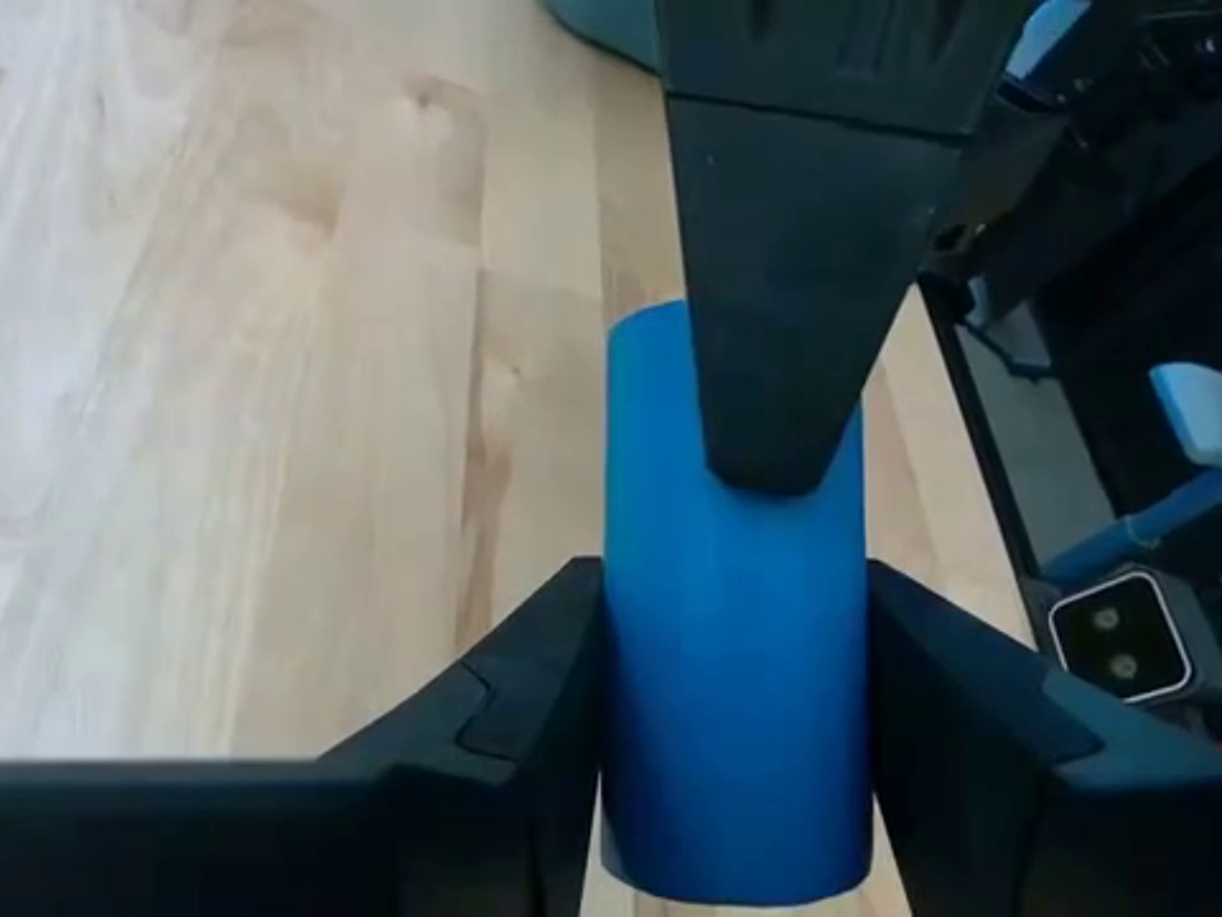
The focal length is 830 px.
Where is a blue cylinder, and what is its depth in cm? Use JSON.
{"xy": [734, 767], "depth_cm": 8.1}
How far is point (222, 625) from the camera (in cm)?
18.5
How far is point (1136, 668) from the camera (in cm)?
29.1
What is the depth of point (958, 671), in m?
0.073
